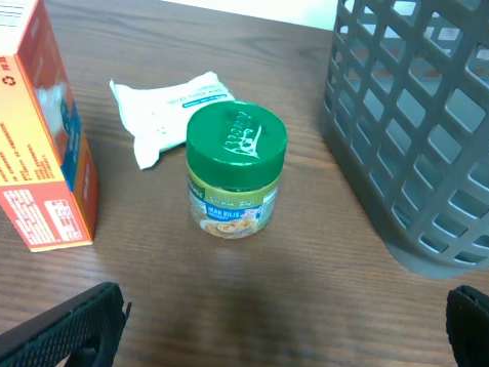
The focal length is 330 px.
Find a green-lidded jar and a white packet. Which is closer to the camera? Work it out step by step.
Green-lidded jar: pixel (236, 131), depth ~ 21.5 cm
White packet: pixel (156, 111), depth ~ 28.8 cm
Compare the depths: 21.5 < 28.8
Closer to the camera: green-lidded jar
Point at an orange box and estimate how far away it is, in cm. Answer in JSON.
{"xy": [19, 136], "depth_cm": 16.1}
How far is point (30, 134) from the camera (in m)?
0.16
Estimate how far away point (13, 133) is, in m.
0.16
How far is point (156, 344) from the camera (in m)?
0.20
